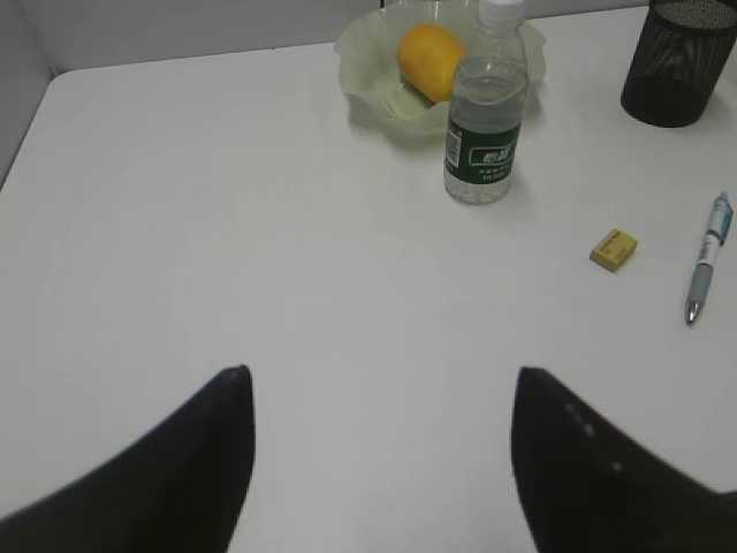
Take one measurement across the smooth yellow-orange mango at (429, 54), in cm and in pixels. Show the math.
Physical span ≈ 7.1 cm
Edge pixels: (419, 90), (438, 27)
Span in the image = √((438 - 419)² + (90 - 27)²) = 66 px
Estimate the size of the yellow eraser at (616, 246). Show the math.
Physical span ≈ 3.3 cm
Edge pixels: (600, 264), (627, 235)
Span in the image = √((627 - 600)² + (264 - 235)²) = 40 px
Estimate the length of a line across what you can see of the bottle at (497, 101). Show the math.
Physical span ≈ 5.5 cm
Edge pixels: (452, 94), (524, 106)
Span in the image = √((524 - 452)² + (106 - 94)²) = 73 px
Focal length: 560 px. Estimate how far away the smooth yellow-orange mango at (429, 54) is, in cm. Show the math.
Depth = focal length · physical span / span in the image = 560 · 7.1 / 66 = 60.2 cm
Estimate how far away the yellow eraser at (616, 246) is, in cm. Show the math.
Depth = focal length · physical span / span in the image = 560 · 3.3 / 40 = 46.2 cm
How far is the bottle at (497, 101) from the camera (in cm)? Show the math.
Depth = focal length · physical span / span in the image = 560 · 5.5 / 73 = 42.2 cm
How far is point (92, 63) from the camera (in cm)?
67.3
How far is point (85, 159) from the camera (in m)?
0.567
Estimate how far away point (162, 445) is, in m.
0.086
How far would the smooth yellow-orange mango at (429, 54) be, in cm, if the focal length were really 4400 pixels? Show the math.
Depth = focal length · physical span / span in the image = 4400 · 7.1 / 66 = 473.3 cm
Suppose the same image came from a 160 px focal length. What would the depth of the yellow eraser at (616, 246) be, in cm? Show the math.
Depth = focal length · physical span / span in the image = 160 · 3.3 / 40 = 13.2 cm
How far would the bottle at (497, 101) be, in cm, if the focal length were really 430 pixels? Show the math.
Depth = focal length · physical span / span in the image = 430 · 5.5 / 73 = 32.4 cm
